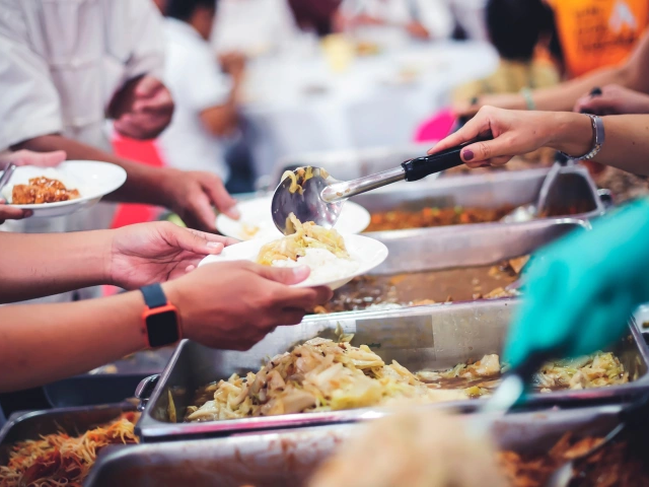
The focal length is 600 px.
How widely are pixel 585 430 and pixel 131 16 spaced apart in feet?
9.80

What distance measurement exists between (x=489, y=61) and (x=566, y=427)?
5094 millimetres

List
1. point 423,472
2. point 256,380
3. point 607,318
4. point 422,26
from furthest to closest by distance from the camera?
point 422,26 > point 256,380 > point 607,318 > point 423,472

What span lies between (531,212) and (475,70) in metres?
3.02

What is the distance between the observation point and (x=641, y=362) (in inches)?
60.5

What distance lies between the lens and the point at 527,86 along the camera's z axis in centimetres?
520

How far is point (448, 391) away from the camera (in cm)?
163

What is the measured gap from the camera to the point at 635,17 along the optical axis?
4.44 m

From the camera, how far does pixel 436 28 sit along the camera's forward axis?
23.8 feet

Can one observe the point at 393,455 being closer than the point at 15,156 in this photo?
Yes

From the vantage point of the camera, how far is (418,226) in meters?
3.15

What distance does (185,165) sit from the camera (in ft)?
17.0

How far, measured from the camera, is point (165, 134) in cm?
502

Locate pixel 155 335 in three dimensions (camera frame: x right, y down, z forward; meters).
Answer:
(-0.38, 0.20, 1.32)

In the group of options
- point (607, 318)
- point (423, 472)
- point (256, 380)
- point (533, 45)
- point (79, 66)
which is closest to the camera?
point (423, 472)

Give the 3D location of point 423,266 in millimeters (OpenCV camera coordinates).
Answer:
(426, 99, 2619)

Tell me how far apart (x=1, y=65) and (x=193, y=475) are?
221cm

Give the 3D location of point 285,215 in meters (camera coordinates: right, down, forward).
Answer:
(-0.13, -0.09, 2.04)

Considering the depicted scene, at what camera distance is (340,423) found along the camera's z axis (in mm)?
1378

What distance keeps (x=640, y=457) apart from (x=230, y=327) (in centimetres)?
92

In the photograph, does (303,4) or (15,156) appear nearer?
(15,156)

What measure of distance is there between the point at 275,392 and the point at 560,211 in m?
2.08

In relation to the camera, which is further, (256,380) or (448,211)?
(448,211)
